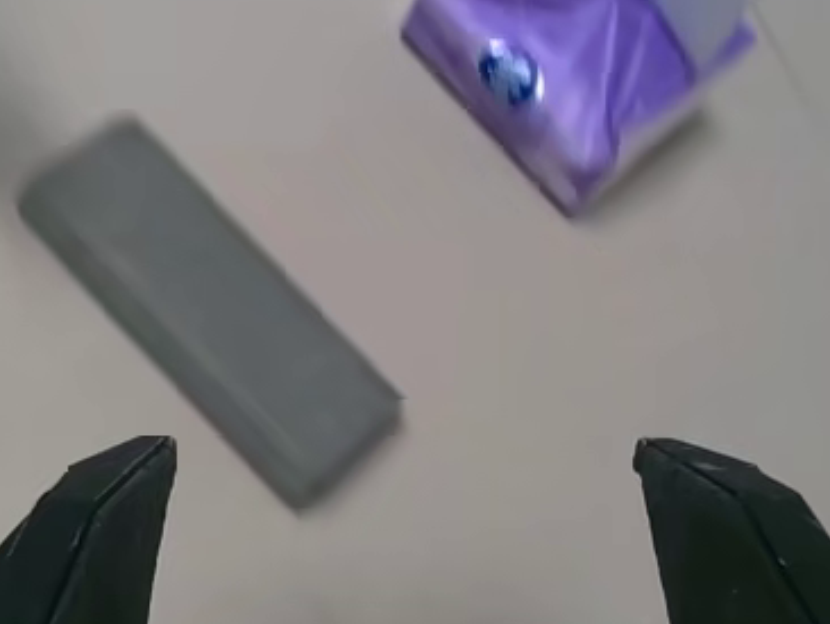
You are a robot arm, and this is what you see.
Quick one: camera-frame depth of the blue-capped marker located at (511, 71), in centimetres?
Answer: 37.2 cm.
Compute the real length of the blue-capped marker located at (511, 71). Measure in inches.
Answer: 1.2 in.
